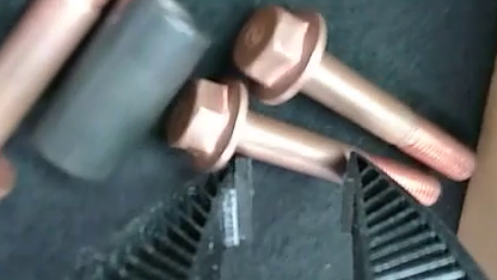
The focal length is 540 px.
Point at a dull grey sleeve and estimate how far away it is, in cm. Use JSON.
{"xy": [117, 103], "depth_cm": 12.5}
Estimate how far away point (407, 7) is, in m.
0.15
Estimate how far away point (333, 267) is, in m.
0.19
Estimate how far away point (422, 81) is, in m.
0.17
